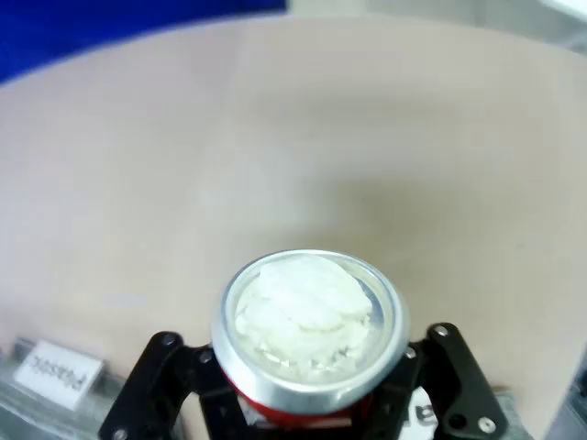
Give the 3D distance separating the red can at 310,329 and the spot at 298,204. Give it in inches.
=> 6.5 in
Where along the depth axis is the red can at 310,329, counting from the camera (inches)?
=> 3.7 in
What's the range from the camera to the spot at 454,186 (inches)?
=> 9.2 in
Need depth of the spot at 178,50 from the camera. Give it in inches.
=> 9.4 in
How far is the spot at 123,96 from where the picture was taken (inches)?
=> 9.9 in
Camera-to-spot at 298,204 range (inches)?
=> 10.0 in
